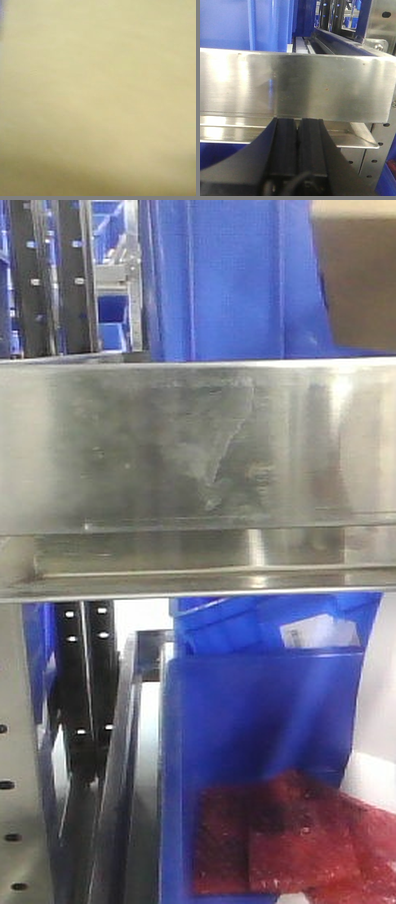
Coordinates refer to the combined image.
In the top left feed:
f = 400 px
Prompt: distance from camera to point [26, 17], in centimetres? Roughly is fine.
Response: roughly 9 cm

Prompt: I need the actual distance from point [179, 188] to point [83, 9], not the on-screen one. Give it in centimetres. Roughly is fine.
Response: roughly 4 cm

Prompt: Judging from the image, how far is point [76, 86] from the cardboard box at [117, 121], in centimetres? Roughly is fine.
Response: roughly 1 cm

